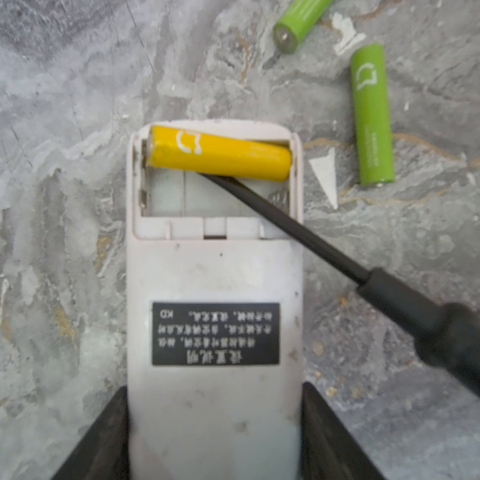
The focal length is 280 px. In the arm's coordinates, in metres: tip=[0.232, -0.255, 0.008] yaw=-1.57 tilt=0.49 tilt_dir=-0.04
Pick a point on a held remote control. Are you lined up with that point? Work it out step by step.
Held remote control: pixel (214, 264)
Spot straight below the gripper: (211, 403)
Offset right in the image ≈ 0.001 m
Offset up in the image ≈ 0.044 m
Image right, in the arm's axes = (cos(yaw), sin(yaw)) = (cos(-1.57), sin(-1.57)) = (0.001, -1.000)
Image up, in the arm's axes = (-sin(yaw), cos(yaw)) = (1.000, 0.001)
Move = offset right · image right + offset up · image up = 0.001 · (0.001, -1.000) + 0.044 · (1.000, 0.001) = (0.044, -0.001) m
Goal = tip + move = (0.232, -0.255) + (0.044, -0.001) = (0.276, -0.256) m
Distance to move = √(0.044² + (-0.001)²) = 0.044 m
Lined up (within 0.02 m)? 0.044 ≥ 0.02, so no
